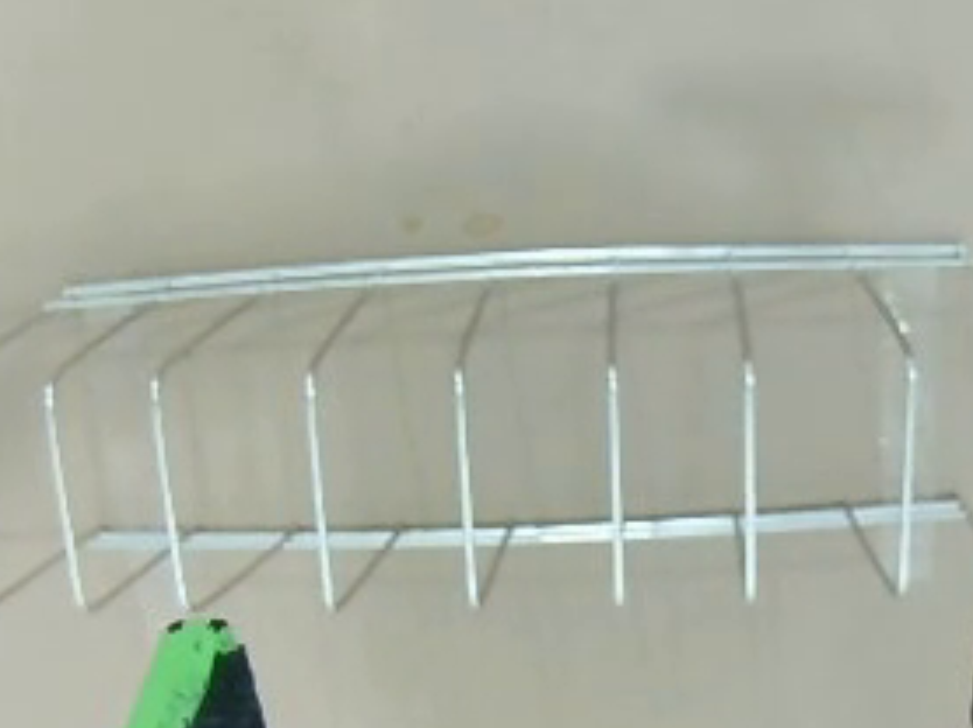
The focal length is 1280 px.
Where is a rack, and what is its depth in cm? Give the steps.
Pixel: (418, 432)
Edge pixels: (484, 257), (493, 596)
Apparent span = sqrt((493 - 484)**2 + (596 - 257)**2) = 339 px
Real span ~ 11.5 cm
Distance from the camera = focal length * real span / apparent span = 1280 * 11.5 / 339 = 43.4 cm
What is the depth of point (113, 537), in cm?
42.1
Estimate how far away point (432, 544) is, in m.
0.420
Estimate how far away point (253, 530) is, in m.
0.420
